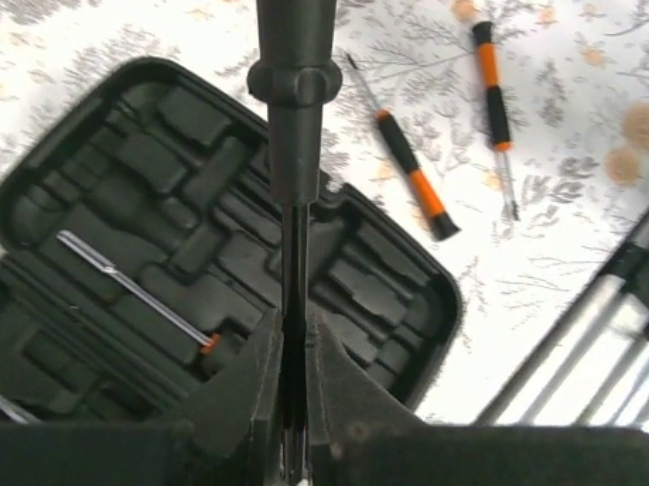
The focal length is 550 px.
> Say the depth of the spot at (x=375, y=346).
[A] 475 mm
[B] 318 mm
[B] 318 mm
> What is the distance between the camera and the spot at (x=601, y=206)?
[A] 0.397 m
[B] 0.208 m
[A] 0.397 m
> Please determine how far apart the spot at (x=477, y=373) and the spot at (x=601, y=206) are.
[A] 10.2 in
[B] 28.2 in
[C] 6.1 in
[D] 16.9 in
[C] 6.1 in
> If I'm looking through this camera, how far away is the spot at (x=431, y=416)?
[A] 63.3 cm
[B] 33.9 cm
[B] 33.9 cm
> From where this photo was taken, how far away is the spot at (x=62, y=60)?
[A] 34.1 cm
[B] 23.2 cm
[A] 34.1 cm
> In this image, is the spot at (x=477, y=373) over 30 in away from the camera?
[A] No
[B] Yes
[A] No
